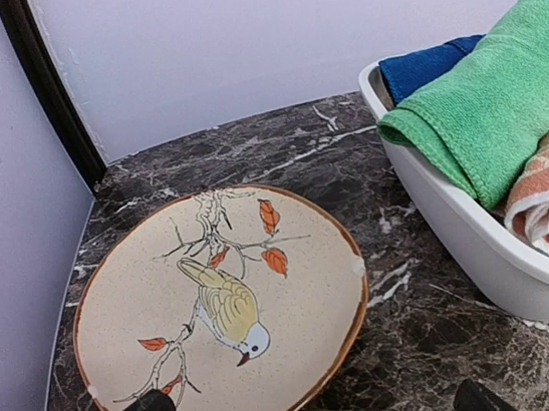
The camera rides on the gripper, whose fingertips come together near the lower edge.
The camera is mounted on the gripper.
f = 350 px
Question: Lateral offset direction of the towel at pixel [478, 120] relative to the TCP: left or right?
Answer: Right.

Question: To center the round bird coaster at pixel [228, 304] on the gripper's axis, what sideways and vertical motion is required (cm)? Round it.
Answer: Left 5 cm; down 4 cm.

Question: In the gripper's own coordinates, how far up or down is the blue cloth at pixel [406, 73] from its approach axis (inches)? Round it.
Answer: Up 4 in.

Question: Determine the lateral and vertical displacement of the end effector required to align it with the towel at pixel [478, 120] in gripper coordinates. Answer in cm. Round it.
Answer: Right 8 cm; up 7 cm.

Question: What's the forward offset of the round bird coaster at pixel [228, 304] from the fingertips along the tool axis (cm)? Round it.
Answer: 11 cm.

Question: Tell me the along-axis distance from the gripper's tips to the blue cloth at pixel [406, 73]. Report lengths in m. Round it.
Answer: 0.20 m.

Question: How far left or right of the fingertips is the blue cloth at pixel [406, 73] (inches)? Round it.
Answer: Right 3 in.

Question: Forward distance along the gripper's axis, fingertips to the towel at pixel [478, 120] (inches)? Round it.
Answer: 4 in.

